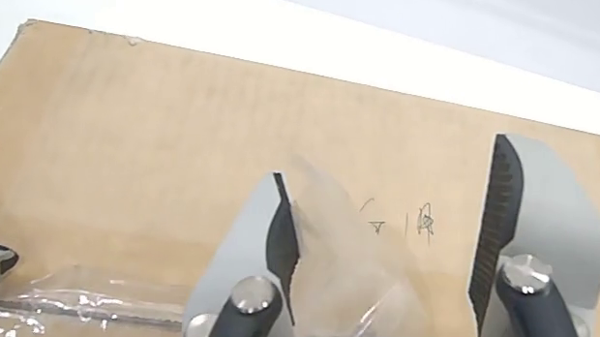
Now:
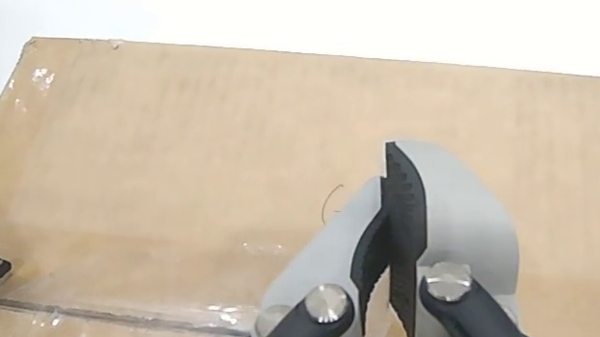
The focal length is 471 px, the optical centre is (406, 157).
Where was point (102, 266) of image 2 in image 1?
[127, 266]
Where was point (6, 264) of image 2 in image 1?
[15, 258]
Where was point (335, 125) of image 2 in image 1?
[362, 144]
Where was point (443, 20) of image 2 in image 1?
[389, 72]
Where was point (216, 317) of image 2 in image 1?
hidden
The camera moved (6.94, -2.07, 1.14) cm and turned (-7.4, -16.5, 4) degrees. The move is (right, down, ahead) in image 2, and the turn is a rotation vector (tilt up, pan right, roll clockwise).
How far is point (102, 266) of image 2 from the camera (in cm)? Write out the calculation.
In image 1: (127, 266)
Lens distortion: small
Without the rotation = (127, 266) rotated by (7.4, 16.5, -4) degrees = (296, 207)
Shift in x = 296 - 102 = 194 px
Pixels from centre = 296 - 406 = -110 px
Depth = (focal length * move right - pixels from centre * move ahead) / shift = (471 * 6.94 - (-110) * 1.14) / 194 = (3268.74 - (-125.4)) / 194 = 3394.14 / 194 = 17.5 cm
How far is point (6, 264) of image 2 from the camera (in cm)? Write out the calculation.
In image 1: (15, 258)
Lens distortion: too large to triangulate
Depth by eye ~ 16.8 cm
